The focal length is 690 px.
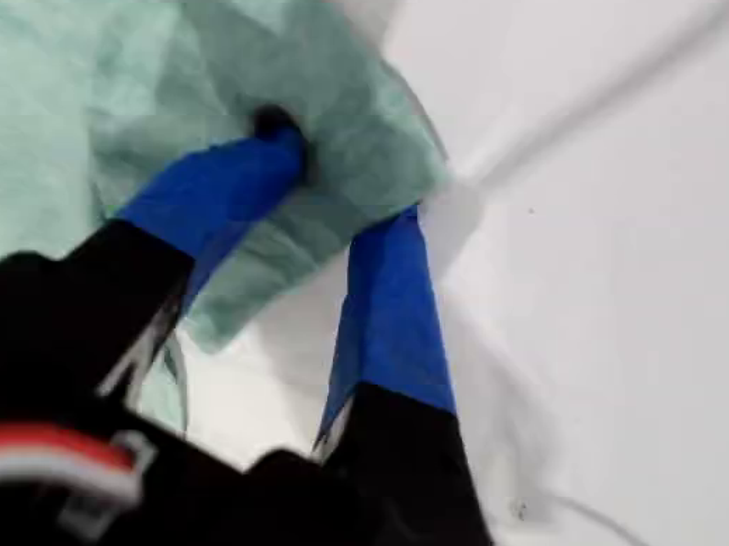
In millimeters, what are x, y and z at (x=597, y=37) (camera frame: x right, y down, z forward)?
(59, -60, 174)

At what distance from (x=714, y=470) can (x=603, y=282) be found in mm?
76

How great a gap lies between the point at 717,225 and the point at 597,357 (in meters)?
0.055

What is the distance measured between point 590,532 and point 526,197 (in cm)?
13.3

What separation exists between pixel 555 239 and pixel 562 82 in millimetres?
47

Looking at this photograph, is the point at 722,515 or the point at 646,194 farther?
the point at 722,515

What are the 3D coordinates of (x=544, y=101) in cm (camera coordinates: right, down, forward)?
(4.9, -4.7, 18.6)

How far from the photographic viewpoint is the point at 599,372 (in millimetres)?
222

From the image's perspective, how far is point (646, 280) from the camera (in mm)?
202

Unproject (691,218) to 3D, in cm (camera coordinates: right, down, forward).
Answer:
(8.9, -1.5, 18.9)

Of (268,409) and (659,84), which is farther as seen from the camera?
(268,409)

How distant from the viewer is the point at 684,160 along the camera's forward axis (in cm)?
18.2

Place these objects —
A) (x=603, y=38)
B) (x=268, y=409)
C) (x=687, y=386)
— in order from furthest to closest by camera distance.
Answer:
(x=268, y=409) > (x=687, y=386) > (x=603, y=38)

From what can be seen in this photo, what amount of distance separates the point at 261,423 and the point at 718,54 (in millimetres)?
218

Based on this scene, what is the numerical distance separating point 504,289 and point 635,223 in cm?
4.4

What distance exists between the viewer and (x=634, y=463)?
9.24 inches

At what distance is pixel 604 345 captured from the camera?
217 millimetres

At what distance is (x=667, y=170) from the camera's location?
185 mm

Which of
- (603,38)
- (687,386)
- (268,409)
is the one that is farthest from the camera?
(268,409)

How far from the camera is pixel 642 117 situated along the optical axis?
0.180 meters

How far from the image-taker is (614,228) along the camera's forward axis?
19.7 centimetres

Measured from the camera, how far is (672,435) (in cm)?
22.5
